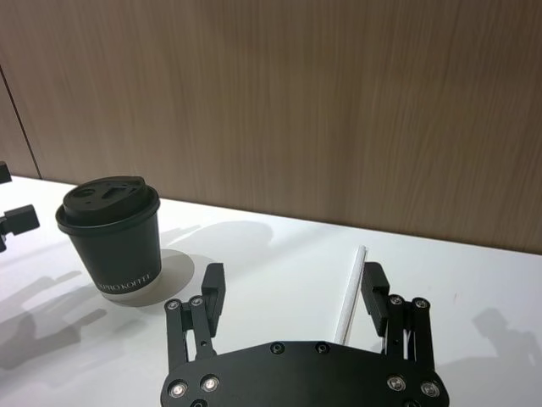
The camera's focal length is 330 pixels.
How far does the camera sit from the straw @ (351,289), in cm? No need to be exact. 34 cm
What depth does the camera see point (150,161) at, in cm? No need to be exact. 49 cm
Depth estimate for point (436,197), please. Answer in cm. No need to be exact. 38 cm
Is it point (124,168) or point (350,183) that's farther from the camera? point (124,168)
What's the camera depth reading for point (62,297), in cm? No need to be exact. 33 cm
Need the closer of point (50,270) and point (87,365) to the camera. point (87,365)
